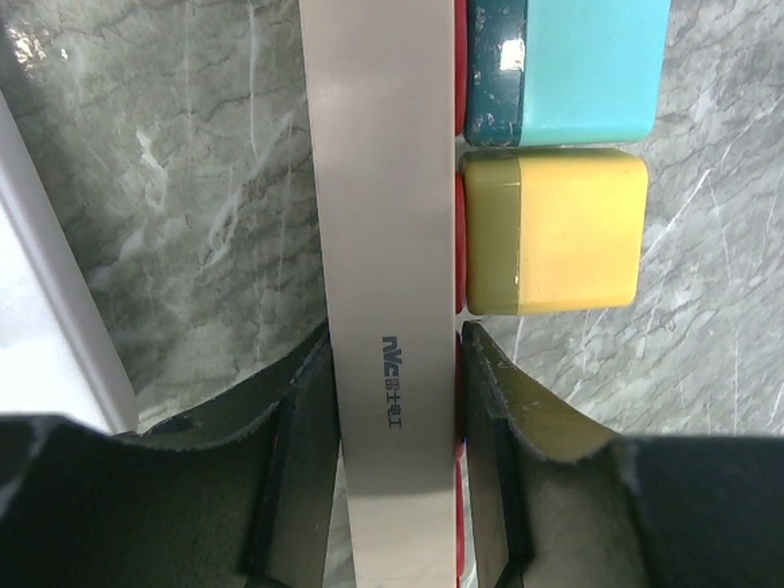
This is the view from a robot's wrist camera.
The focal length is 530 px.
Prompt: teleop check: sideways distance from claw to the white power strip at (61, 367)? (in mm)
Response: 68 millimeters to the left.

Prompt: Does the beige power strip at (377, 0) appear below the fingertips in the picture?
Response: No.

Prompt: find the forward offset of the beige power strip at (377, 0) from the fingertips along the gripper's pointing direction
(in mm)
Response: 14 millimeters.

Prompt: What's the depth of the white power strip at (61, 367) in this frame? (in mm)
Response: 105 millimeters.

